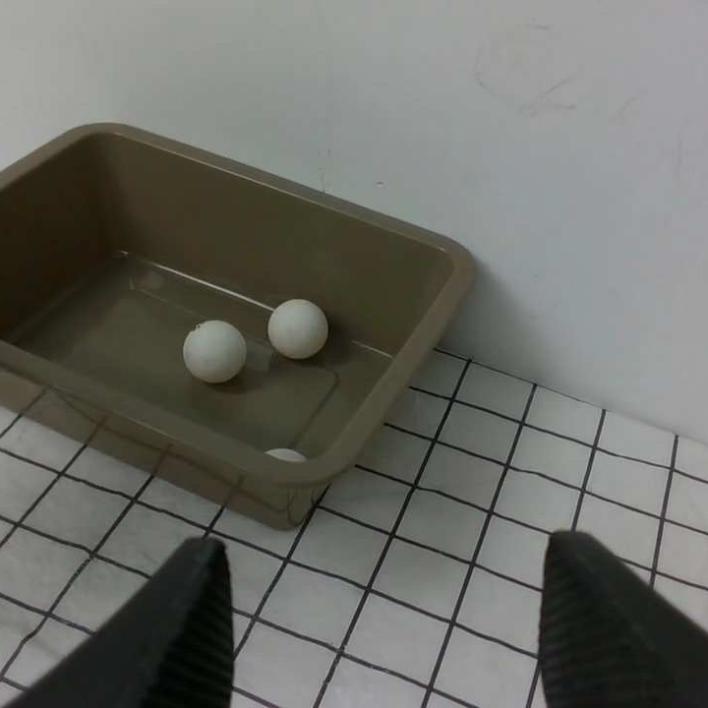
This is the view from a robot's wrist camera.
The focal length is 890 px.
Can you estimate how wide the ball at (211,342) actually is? 3.9 cm
